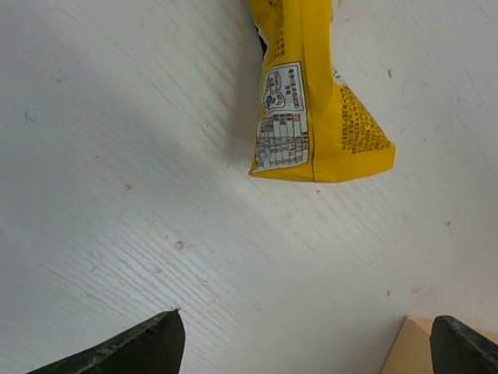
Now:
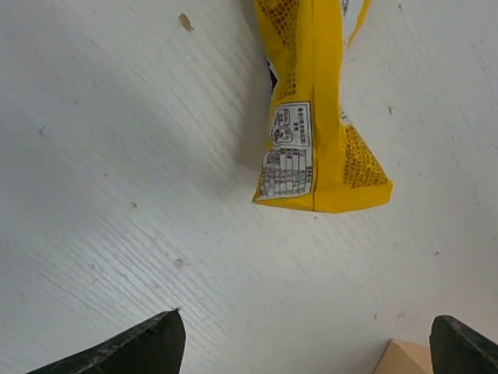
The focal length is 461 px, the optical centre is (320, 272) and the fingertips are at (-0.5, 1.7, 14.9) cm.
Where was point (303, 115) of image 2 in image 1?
[294, 76]
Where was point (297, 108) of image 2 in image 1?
[288, 69]
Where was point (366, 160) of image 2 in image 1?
[365, 122]
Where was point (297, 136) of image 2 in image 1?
[290, 100]
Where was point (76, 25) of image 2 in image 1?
out of view
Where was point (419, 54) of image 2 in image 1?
[416, 10]
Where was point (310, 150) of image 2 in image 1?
[304, 114]
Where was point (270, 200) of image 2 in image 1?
[267, 171]
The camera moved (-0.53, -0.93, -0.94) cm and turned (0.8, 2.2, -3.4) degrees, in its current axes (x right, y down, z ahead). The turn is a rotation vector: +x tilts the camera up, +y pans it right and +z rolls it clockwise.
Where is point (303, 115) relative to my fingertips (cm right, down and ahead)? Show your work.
Same point in image 1: (294, 76)
Lens distortion: small
Corrected for the turn = (294, 76) rotated by (-0.8, -2.2, 3.4) degrees = (288, 81)
Disparity in y = 81 - 115 = -34 px
Pixels from centre = 81 - 272 = -191 px
Depth = (focal length * move down - pixels from centre * move ahead) / disparity = (461 * (-0.93) - (-191) * (-0.94)) / (-34) = (-428.73 - 179.54) / (-34) = -608.27 / (-34) = 17.9 cm
Right of the camera = (x - centre x) * depth / focal length = (303 - 320) * 17.9 / 461 = -0.7 cm
Down from the camera = (y - centre y) * depth / focal length = (115 - 272) * 17.9 / 461 = -6.1 cm
From the fingertips = (right, down, depth) - fingertips = (-0.7, -6.1, 17.9) - (-0.5, 1.7, 14.9) = (-0.2, -7.8, 3.0) cm
Would closing now pinch that exact spot? no
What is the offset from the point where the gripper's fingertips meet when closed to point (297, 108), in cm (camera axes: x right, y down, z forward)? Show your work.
Same point in image 1: (288, 69)
Lens distortion: small
Corrected for the turn = (288, 69) rotated by (-0.8, -2.2, 3.4) degrees = (282, 74)
Disparity in y = 74 - 108 = -34 px
Pixels from centre = 74 - 272 = -198 px
Depth = (focal length * move down - pixels from centre * move ahead) / disparity = (461 * (-0.93) - (-198) * (-0.94)) / (-34) = (-428.73 - 186.12) / (-34) = -614.85 / (-34) = 18.1 cm
Right of the camera = (x - centre x) * depth / focal length = (297 - 320) * 18.1 / 461 = -0.9 cm
Down from the camera = (y - centre y) * depth / focal length = (108 - 272) * 18.1 / 461 = -6.4 cm
From the fingertips = (right, down, depth) - fingertips = (-0.9, -6.4, 18.1) - (-0.5, 1.7, 14.9) = (-0.4, -8.1, 3.2) cm
Would closing now pinch that exact spot? no
